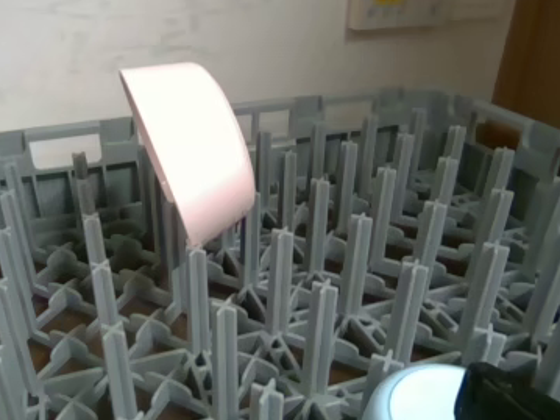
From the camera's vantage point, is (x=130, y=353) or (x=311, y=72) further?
(x=311, y=72)

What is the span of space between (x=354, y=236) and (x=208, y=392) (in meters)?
0.136

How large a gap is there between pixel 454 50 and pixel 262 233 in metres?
0.431

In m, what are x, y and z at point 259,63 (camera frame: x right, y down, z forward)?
(-0.026, -0.180, 0.620)

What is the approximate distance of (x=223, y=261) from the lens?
0.416m

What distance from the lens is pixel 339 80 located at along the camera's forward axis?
67.1 centimetres

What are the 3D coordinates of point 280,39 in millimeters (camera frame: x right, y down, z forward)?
(-2, -206, 616)

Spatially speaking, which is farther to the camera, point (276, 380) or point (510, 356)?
point (510, 356)

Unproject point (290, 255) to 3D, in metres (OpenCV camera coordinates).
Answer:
(0.005, 0.028, 0.314)

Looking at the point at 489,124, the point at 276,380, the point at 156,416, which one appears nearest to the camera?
the point at 156,416

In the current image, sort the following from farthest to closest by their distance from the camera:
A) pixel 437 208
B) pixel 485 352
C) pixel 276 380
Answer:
pixel 437 208 > pixel 276 380 > pixel 485 352

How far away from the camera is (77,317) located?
345 millimetres

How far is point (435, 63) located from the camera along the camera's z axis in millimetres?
713

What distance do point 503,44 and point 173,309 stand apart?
2.020ft

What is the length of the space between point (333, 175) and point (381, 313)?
20.1cm

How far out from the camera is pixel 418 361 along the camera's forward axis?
33.8cm

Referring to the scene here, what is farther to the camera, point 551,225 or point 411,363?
point 551,225

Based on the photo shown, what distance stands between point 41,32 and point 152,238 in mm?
273

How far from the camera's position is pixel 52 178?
1.439 feet

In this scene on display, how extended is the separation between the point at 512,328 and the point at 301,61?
0.402 meters

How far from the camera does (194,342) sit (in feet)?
1.031

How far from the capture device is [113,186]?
0.465 m

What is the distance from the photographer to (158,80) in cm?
27.1
